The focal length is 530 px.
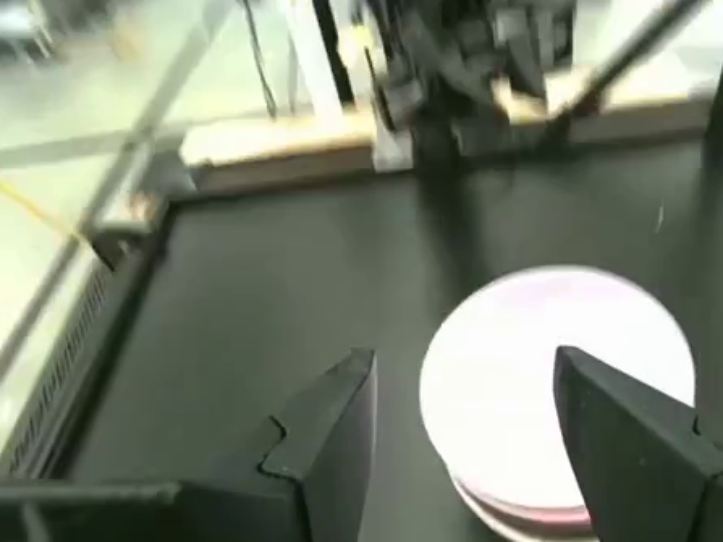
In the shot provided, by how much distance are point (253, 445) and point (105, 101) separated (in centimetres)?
337.6

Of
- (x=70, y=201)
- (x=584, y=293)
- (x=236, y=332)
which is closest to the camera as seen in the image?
(x=584, y=293)

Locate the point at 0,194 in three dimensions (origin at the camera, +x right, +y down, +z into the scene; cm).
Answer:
(-162.6, -34.4, 256.3)

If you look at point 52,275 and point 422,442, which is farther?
point 52,275

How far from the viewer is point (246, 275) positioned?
0.61 metres

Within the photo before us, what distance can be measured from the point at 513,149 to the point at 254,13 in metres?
3.28

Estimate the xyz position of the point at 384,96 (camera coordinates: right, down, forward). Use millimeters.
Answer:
(20, -146, 440)

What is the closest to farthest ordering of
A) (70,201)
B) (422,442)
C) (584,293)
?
(584,293) → (422,442) → (70,201)

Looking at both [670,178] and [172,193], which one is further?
[172,193]

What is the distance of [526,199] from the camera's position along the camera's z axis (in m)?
0.59

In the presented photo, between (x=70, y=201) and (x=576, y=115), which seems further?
(x=70, y=201)

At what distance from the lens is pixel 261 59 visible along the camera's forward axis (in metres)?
2.96

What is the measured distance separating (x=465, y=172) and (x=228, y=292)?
313mm

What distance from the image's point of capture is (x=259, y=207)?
68.7 centimetres

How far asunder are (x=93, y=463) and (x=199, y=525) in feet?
1.73

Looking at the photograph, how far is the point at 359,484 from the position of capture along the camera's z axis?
0.09 metres

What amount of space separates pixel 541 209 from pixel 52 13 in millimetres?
4130

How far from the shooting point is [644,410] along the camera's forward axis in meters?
0.07

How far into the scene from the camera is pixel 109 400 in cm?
53.4

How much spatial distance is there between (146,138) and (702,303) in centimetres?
265.5

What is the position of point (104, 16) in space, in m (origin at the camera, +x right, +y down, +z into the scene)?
(-1.807, -1.803, 3.952)

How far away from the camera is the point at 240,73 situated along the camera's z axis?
2.92m

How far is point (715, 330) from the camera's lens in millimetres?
423
